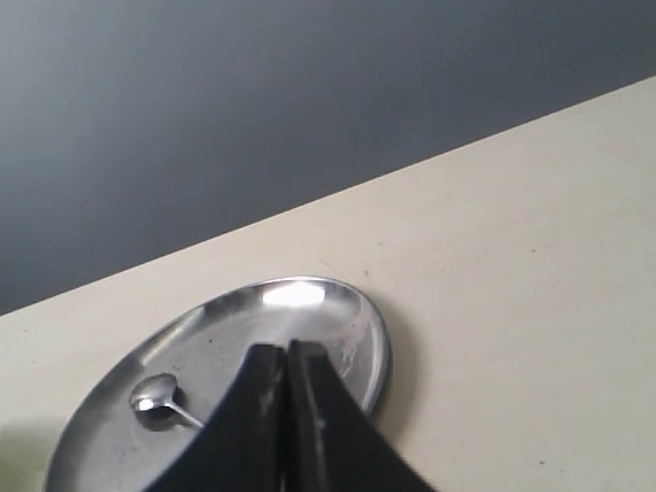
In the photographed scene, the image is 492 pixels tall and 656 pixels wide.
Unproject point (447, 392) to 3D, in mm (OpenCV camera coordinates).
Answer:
(70, 86, 403)

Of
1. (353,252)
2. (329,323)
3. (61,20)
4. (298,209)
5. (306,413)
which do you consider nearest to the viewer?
(306,413)

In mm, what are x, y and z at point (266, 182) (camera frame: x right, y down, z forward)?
(-97, -99, 1030)

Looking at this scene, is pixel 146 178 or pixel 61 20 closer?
pixel 61 20

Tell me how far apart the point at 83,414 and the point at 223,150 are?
0.563 m

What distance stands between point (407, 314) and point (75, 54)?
2.253 ft

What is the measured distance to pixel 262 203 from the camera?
1.051m

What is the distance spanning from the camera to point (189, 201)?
1.049 meters

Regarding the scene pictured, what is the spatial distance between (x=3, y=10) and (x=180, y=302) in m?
0.552

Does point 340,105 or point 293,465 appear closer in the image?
point 293,465

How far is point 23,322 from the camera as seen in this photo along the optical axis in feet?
2.454

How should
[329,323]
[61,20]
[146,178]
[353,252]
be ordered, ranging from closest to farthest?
[329,323] < [353,252] < [61,20] < [146,178]

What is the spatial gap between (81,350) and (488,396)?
41.2 cm

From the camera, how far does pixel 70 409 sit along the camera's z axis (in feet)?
1.811

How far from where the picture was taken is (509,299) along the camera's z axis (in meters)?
0.452

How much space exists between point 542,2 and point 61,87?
68.3cm

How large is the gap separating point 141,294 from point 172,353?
148mm

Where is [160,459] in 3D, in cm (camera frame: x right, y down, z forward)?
(-11.5, 14.5, 45.5)

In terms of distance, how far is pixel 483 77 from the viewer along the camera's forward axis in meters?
0.936

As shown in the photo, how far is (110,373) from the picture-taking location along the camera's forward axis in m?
0.542

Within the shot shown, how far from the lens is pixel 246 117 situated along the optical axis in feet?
3.189

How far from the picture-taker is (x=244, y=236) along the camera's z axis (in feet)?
2.301

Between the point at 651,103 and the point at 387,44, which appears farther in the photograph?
the point at 387,44
